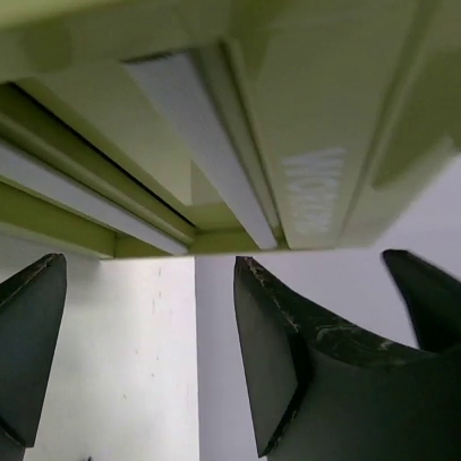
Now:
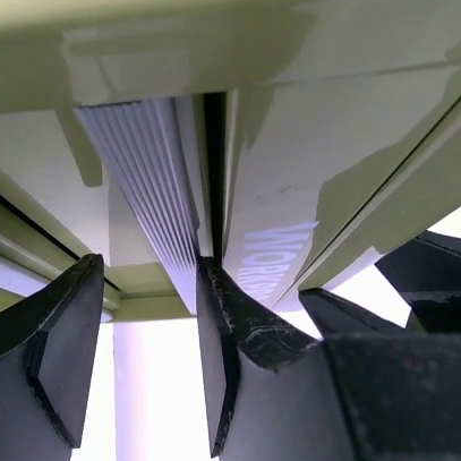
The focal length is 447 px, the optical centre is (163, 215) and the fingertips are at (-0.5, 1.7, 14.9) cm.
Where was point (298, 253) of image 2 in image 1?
[339, 180]
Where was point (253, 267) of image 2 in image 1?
[301, 195]
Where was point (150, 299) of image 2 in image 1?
[221, 235]
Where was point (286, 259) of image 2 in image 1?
[329, 187]
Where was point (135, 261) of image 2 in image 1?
[206, 199]
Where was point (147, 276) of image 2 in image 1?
[217, 215]
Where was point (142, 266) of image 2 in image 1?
[211, 205]
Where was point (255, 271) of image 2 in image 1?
[304, 199]
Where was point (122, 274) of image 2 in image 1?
[196, 212]
